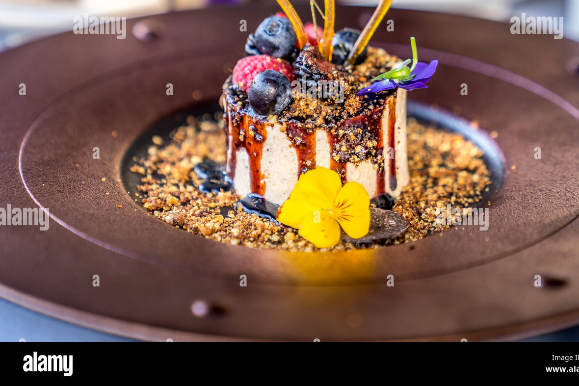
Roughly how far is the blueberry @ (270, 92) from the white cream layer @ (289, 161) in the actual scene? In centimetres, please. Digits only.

2.9

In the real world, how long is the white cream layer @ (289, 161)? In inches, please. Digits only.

2.4

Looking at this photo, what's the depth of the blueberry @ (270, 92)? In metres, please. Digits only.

0.348

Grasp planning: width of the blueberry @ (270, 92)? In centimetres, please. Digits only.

1.5

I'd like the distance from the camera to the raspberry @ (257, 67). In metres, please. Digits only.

0.365

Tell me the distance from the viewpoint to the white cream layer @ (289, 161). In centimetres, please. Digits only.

36.5

